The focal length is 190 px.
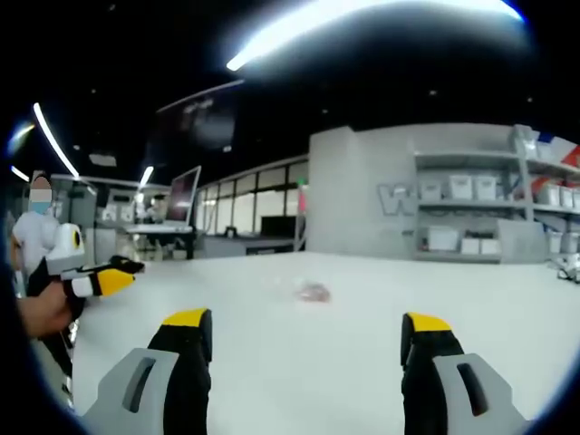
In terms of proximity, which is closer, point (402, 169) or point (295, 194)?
point (402, 169)

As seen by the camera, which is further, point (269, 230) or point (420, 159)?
point (269, 230)

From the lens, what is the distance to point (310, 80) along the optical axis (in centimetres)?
214.9

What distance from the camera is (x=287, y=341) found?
0.22m

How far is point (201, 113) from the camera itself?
0.65 meters

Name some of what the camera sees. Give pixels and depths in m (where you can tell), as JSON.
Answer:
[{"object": "bag", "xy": [313, 291], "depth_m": 0.386}, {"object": "person", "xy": [36, 226]}]

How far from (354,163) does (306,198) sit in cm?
94.1

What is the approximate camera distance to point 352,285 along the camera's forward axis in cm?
52.0

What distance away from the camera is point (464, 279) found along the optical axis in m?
0.49

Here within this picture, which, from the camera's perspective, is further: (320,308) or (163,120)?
(163,120)

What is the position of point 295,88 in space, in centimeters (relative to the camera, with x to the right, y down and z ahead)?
(-9.9, -206.5, 234.8)

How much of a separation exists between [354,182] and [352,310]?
257.0 centimetres

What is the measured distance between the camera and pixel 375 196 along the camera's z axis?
2.67 meters

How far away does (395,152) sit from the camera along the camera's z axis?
249.5 cm

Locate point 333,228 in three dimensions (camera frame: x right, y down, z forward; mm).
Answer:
(468, 42, 2839)

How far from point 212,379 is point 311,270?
606 mm

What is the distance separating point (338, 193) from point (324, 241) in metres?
0.75

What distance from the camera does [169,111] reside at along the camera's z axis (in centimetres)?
67.5
